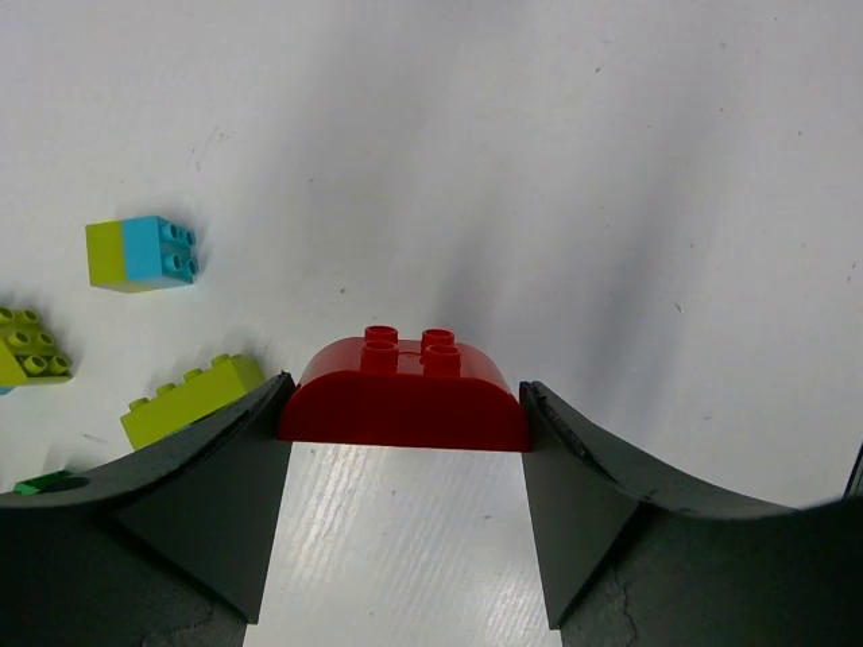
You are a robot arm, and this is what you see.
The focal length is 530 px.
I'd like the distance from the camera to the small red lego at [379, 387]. 12.4 centimetres.
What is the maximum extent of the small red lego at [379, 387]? 5.1 centimetres.
